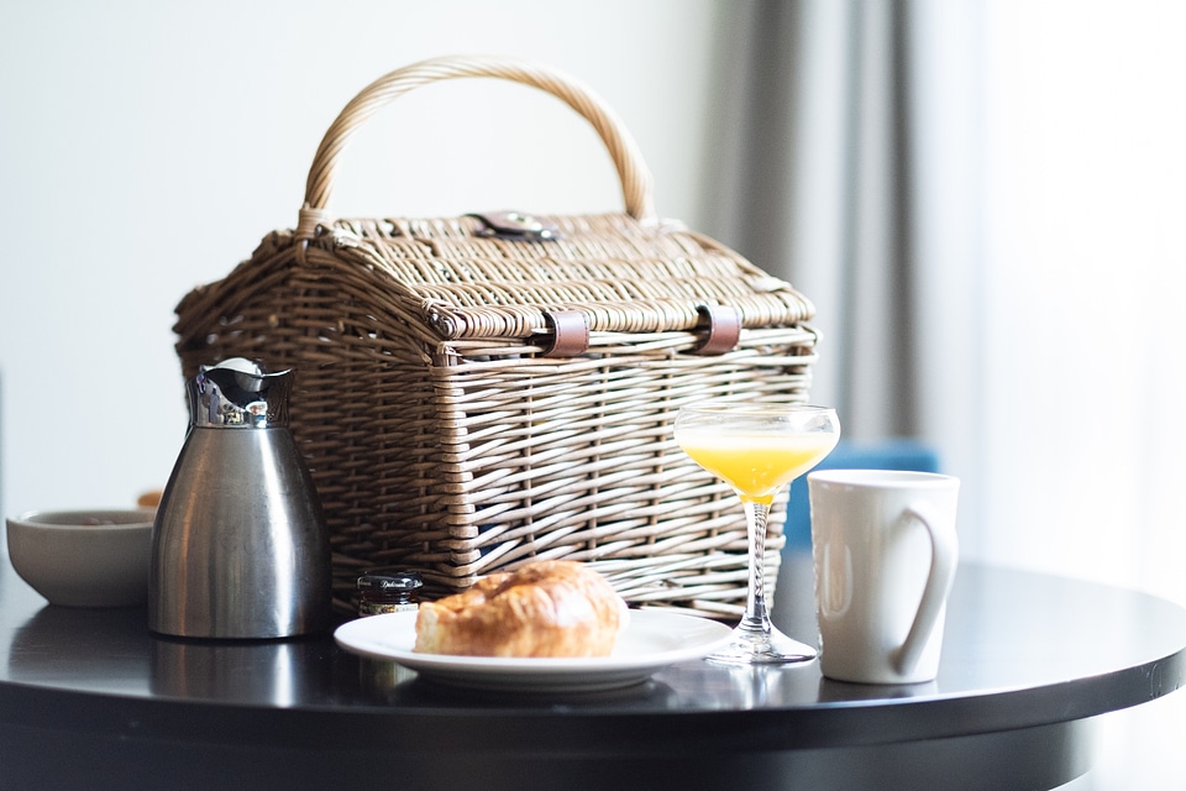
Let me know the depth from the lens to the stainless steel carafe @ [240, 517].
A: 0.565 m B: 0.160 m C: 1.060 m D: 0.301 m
C
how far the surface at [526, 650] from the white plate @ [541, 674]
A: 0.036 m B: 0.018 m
B
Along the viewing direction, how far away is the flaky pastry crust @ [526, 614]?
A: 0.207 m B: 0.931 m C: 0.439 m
B
